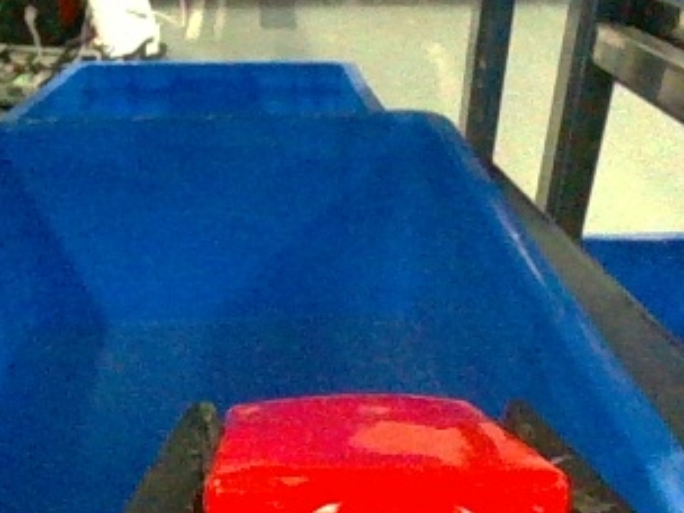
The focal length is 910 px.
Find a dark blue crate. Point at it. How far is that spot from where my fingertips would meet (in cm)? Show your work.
Where the fingertips would meet: pixel (360, 439), depth ≈ 10.1 cm
Dark blue crate: pixel (95, 91), depth ≈ 107.3 cm
Forward = object depth - fingertip depth = 107.3 - 10.1 = 97.2 cm
Right of the fingertips ≈ -22.8 cm
Down from the fingertips ≈ -19.4 cm
Total distance = √(forward² + right² + down²) = √(97.2² + (-22.8)² + (-19.4)²) = 101.7 cm
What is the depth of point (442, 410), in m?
0.092
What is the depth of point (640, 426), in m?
0.307
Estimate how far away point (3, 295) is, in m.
0.606
